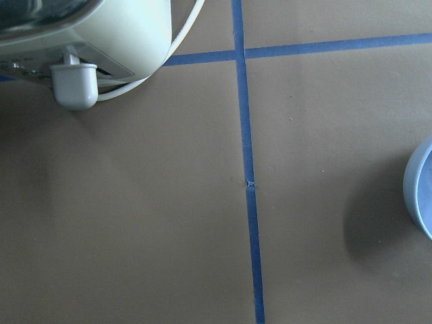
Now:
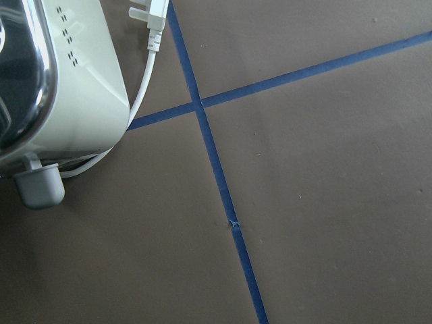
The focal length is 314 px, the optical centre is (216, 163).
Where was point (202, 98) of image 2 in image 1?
[245, 48]
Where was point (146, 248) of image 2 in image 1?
[158, 189]
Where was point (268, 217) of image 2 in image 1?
[286, 184]
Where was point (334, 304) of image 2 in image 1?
[331, 285]
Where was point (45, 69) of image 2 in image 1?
out of view
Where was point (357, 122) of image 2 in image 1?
[399, 107]
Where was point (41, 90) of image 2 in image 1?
out of view
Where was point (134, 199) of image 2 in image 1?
[156, 137]
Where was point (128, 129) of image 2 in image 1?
[164, 65]
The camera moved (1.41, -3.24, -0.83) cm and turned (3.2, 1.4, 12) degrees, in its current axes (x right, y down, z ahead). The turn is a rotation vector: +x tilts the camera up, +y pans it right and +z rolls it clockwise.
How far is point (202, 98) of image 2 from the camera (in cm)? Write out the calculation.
Match in image 1: (245, 48)
Lens distortion: small
With the camera's turn undone = (245, 48) rotated by (-3.2, -1.4, -12) degrees = (215, 65)
Disparity in y = 65 - 98 = -33 px
Pixels from centre = 65 - 163 = -98 px
Depth = (focal length * move down - pixels from centre * move ahead) / disparity = (314 * (-3.24) - (-98) * (-0.83)) / (-33) = (-1017.36 - 81.34) / (-33) = -1098.7 / (-33) = 33.3 cm
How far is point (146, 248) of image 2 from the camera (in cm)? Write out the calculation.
Match in image 1: (158, 189)
Lens distortion: small
With the camera's turn undone = (158, 189) rotated by (-3.2, -1.4, -12) degrees = (158, 219)
Disparity in y = 219 - 248 = -29 px
Pixels from centre = 219 - 163 = 56 px
Depth = (focal length * move down - pixels from centre * move ahead) / disparity = (314 * (-3.24) - 56 * (-0.83)) / (-29) = (-1017.36 - (-46.48)) / (-29) = -970.88 / (-29) = 33.5 cm
